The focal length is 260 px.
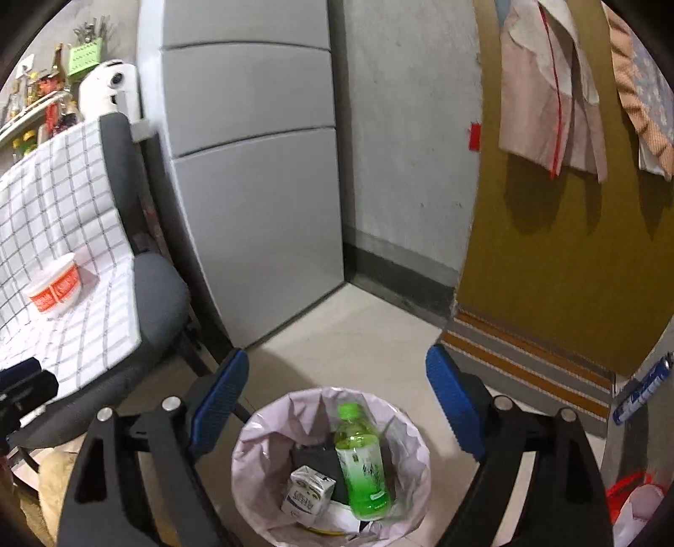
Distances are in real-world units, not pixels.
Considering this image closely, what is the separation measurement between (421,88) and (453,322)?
738 millimetres

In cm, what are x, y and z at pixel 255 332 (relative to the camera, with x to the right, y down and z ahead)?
(-25.4, 15.2, 77.4)

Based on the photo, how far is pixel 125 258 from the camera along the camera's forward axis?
40.1cm

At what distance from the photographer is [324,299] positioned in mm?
981

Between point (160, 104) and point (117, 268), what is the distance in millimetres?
352

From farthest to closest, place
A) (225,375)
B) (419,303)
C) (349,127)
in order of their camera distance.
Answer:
(419,303), (349,127), (225,375)

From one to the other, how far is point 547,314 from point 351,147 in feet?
2.666

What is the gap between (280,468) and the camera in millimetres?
343

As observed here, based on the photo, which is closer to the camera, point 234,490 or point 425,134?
point 234,490

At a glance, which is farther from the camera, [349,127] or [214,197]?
[349,127]

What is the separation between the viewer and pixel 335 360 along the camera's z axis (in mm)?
745

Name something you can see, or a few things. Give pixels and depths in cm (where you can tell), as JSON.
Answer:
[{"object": "small white carton", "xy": [306, 490], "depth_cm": 32.1}, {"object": "pale pink bag", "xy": [405, 446], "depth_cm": 32.2}, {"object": "bowl", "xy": [55, 286]}, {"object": "grey cabinet", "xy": [253, 168], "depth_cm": 56.3}, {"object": "yellow door", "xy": [560, 274]}, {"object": "green bottle", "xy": [362, 463], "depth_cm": 30.5}]

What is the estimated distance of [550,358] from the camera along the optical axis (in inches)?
23.58

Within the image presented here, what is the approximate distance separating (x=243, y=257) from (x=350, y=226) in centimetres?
47.1

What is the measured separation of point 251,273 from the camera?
0.685 m

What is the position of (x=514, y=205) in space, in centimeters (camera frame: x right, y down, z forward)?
(43.2, -19.1, 50.2)

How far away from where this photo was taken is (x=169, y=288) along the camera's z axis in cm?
27.8

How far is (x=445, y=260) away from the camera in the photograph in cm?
77.2
